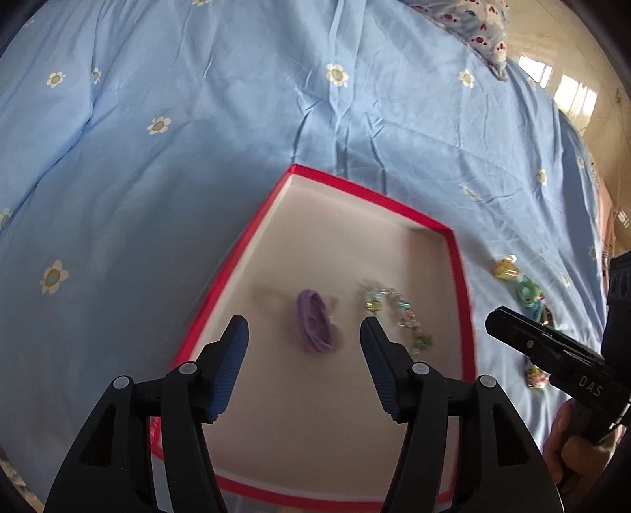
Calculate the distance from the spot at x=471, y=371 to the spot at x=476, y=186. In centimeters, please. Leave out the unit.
39.1
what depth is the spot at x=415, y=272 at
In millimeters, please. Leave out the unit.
231
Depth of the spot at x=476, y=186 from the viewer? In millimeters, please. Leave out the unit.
383
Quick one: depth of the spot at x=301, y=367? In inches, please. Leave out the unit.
6.1
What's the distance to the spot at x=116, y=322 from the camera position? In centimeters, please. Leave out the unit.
15.3
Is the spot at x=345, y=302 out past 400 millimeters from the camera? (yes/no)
no
